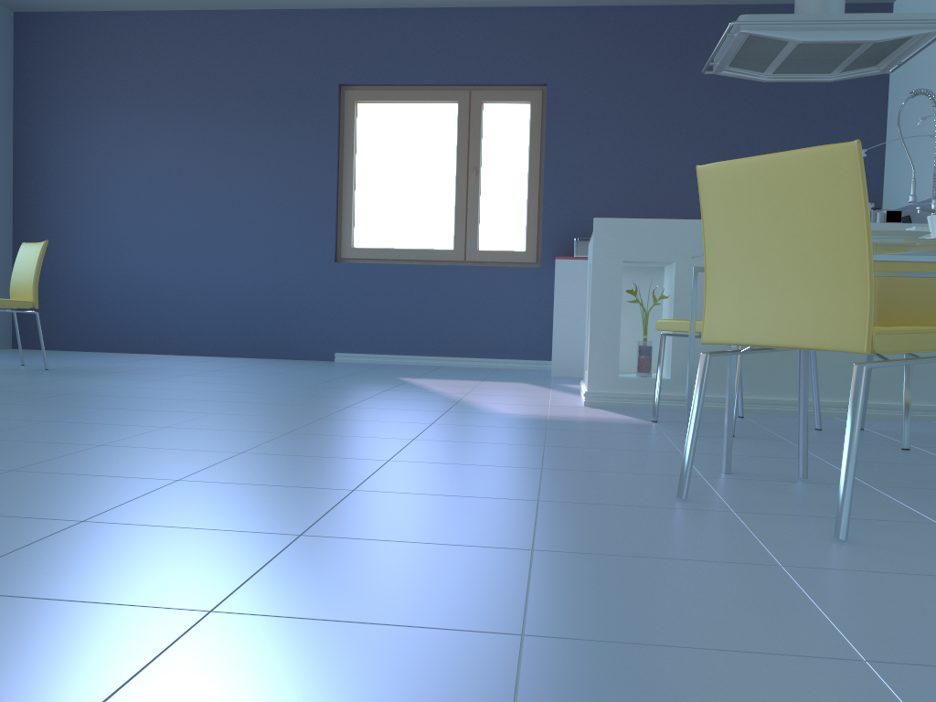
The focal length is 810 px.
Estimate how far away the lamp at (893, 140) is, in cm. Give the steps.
Edges: (862, 155), (931, 134)
Real span: about 41.7 cm
Apparent span = sqrt((931 - 862)^2 + (155 - 134)^2) = 72 px
Depth = focal length * real span / apparent span = 810 * 41.7 / 72 = 469.1 cm
